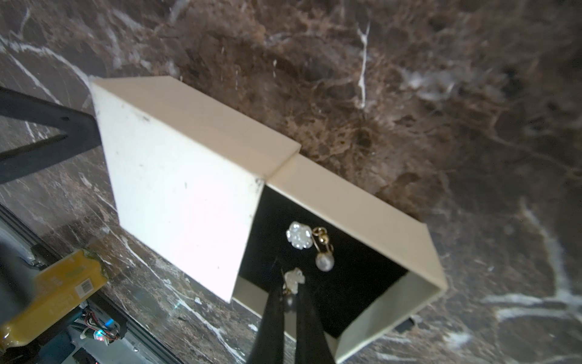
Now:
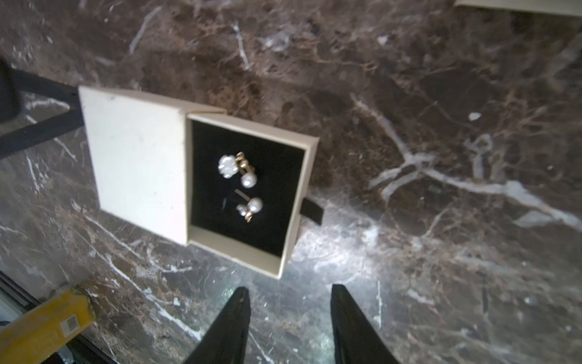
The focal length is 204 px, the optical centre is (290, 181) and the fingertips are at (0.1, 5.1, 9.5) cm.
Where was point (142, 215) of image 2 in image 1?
[179, 257]
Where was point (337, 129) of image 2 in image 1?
[473, 230]
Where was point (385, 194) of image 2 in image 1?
[501, 314]
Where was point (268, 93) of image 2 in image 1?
[384, 151]
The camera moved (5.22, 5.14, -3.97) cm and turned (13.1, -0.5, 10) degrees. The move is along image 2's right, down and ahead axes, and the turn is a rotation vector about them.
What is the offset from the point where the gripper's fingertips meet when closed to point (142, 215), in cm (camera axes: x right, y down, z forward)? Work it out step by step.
Same point in image 1: (179, 257)
Lens distortion: small
With the camera's turn undone = (179, 257) rotated by (-13.1, 0.5, -10) degrees = (188, 337)
Shift in y = 337 − 215 = 122 px
Pixels from centre = 337 − 181 = 156 px
Depth = (focal length × move down − pixels from centre × move ahead) ÷ shift = (204 × 5.14 − 156 × (-3.97)) ÷ 122 = (1048.56 − (-619.32)) ÷ 122 = 1667.88 ÷ 122 = 13.7 cm
Right of the camera ≈ -9.9 cm
Down from the camera ≈ 2.1 cm
From the fingertips = (right, down, depth) − fingertips = (-9.9, 2.1, 13.7) − (0.1, 5.1, 9.5) = (-10.0, -3.0, 4.2) cm
Would closing now pinch that exact spot? no
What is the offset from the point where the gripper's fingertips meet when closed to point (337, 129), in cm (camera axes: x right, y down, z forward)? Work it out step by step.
Same point in image 1: (473, 230)
Lens distortion: small
With the camera's turn undone = (473, 230) rotated by (-13.1, 0.5, -10) degrees = (499, 247)
Shift in x = 499 − 337 = 162 px
Pixels from centre = 499 − 290 = 209 px
Depth = (focal length × move right − pixels from centre × move ahead) ÷ shift = (204 × 5.22 − 209 × (-3.97)) ÷ 162 = (1064.88 − (-829.73)) ÷ 162 = 1894.61 ÷ 162 = 11.7 cm
Right of the camera ≈ 2.7 cm
Down from the camera ≈ -2.7 cm
From the fingertips = (right, down, depth) − fingertips = (2.7, -2.7, 11.7) − (0.1, 5.1, 9.5) = (2.6, -7.8, 2.2) cm
Would closing now pinch that exact spot? no
